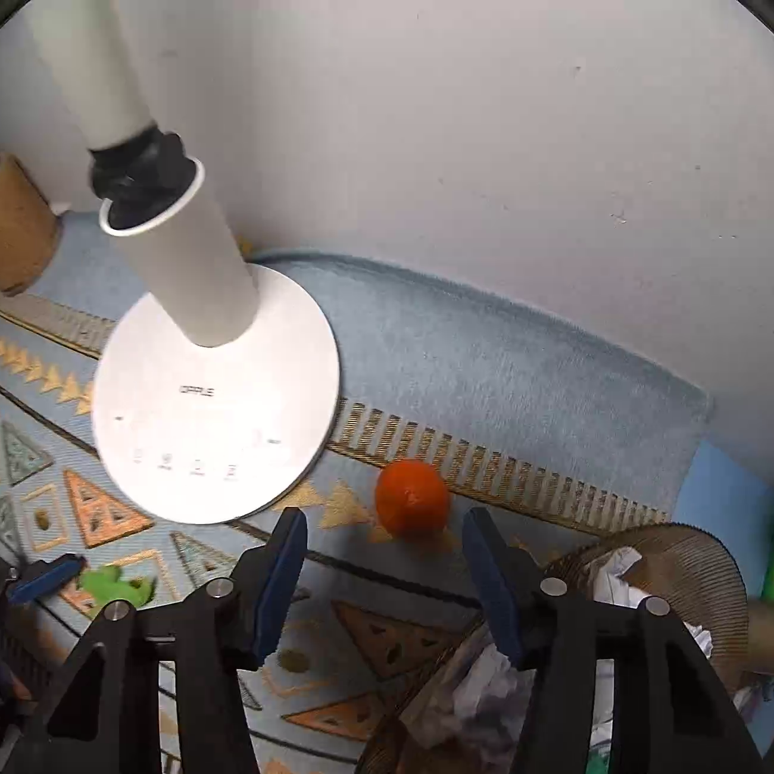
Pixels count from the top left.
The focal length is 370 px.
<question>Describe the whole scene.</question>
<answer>A black two-fingered gripper reaches over a blue patterned cloth, with a round orange fruit lying ahead between its fingers. A white lamp-like stand with a round base is on the left, and a brown ribbed container holding crumpled white paper is at the lower right. A pale wall fills the background.</answer>
<question>Tell me how wide the orange located at x=411, y=497 is. Measure in mm.</question>
<answer>36</answer>
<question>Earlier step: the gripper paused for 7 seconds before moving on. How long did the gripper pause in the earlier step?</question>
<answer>It paused for 7 seconds.</answer>
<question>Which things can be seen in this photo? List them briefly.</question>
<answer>Gripper, lamp base, orange fruit, patterned cloth, bin with crumpled paper, green object</answer>
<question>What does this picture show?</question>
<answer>It shows a gripper facing an orange fruit on a patterned blue cloth, near a white round-based stand and a container of crumpled paper.</answer>
